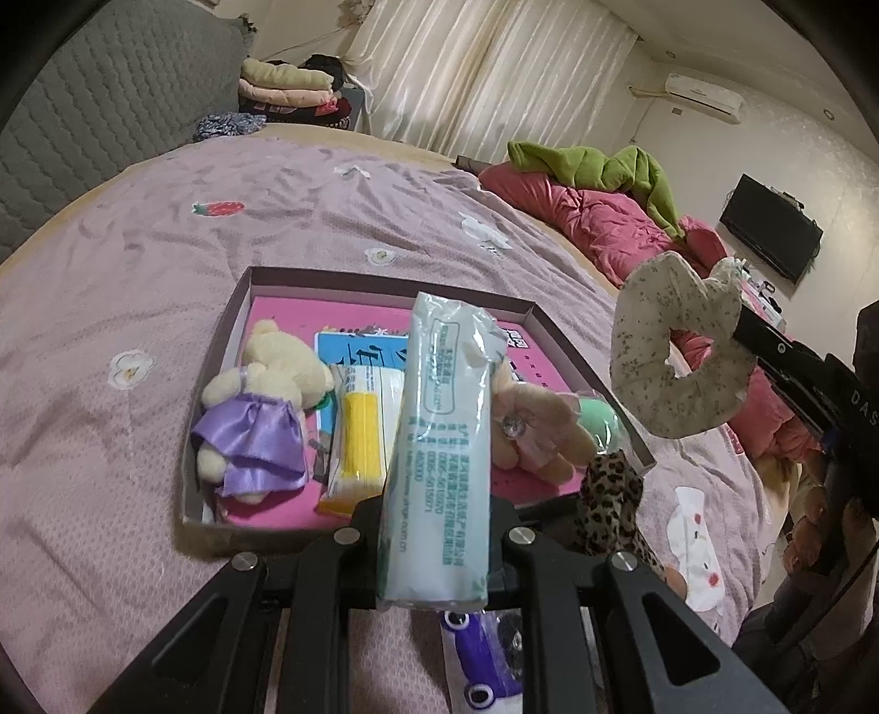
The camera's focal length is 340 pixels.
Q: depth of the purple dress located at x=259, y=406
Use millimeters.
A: around 145 millimeters
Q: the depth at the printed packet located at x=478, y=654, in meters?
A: around 0.114 meters
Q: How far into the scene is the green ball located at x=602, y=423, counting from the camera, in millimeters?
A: around 223 millimeters
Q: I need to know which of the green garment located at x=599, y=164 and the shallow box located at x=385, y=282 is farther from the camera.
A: the green garment
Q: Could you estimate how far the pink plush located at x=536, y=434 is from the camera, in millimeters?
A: around 193 millimeters
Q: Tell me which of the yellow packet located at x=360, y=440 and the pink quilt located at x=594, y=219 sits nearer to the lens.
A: the yellow packet
